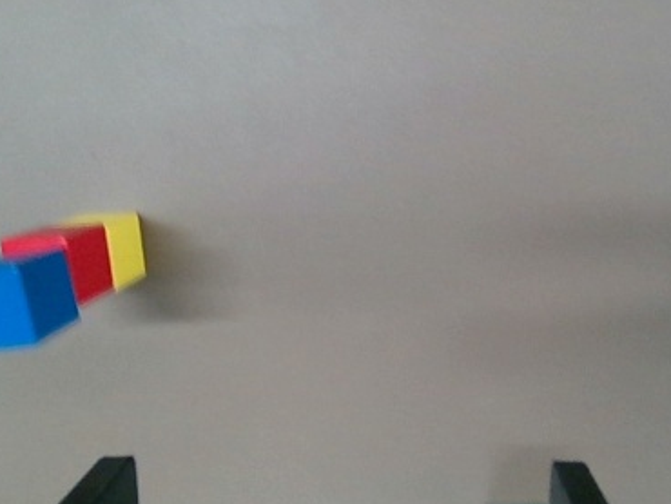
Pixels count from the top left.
Is the red block positioned less than 85 cm from the arm's fingertips? Return JSON.
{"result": true}

If I want the fingers aimed exactly at the yellow cube at <126, 240>, how do I shift them without going forward? Measure in cm. No need to be exact. Return JSON. Count right and down as positive.
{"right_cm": -19, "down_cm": -1}

State the lateral offset of the small matte blue cube at <13, 301> with respect to the gripper tips. Measure in cm. No need to be exact. Return JSON. Positive means right.
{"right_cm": -21}

Is the small matte blue cube at <13, 301> still farther away than 10 cm along the line the tool tip is pointing? Return JSON.
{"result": true}

Along the viewing direction, how far away is the yellow cube at <126, 240>? Measure in cm. No need to be exact. Return JSON.
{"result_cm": 53}

